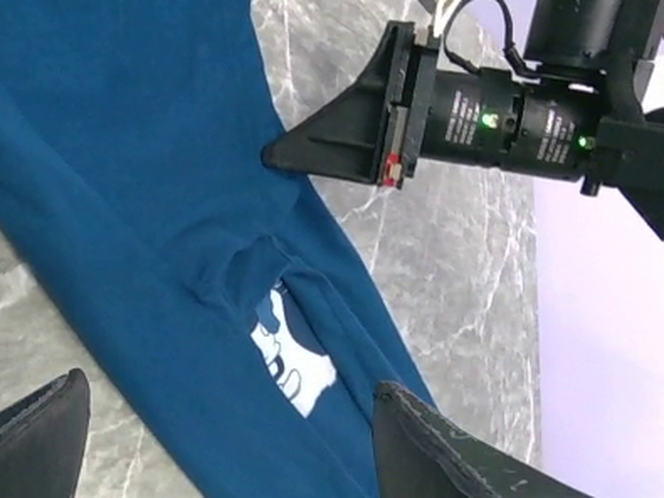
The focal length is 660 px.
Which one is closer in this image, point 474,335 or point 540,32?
point 540,32

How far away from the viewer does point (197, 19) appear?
0.412m

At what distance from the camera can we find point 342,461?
1.602ft

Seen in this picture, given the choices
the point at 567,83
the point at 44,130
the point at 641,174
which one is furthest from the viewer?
the point at 567,83

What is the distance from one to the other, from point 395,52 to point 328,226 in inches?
5.34

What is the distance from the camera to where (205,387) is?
385 millimetres

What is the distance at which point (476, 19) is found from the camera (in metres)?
0.845

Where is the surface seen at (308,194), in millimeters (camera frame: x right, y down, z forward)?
(-18, -38, 480)

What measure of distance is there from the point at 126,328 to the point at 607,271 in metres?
0.705

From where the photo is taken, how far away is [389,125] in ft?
1.378

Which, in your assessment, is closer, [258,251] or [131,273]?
[131,273]

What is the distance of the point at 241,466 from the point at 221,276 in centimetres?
12.0

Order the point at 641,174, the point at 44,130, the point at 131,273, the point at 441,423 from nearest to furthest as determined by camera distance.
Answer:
the point at 441,423, the point at 44,130, the point at 131,273, the point at 641,174

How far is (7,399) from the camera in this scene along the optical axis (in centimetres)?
28.5

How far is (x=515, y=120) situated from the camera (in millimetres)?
424

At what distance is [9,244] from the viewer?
0.983 ft

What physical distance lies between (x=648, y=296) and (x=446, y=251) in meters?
0.314

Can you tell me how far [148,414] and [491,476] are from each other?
0.956ft

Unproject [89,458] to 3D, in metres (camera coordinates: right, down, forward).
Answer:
(-0.123, 0.106, 0.316)

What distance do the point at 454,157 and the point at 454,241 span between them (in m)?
0.277

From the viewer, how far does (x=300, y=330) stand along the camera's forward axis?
0.469 m

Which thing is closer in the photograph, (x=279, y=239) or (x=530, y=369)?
(x=279, y=239)

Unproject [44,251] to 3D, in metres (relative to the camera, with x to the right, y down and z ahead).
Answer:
(-0.137, 0.001, 0.303)
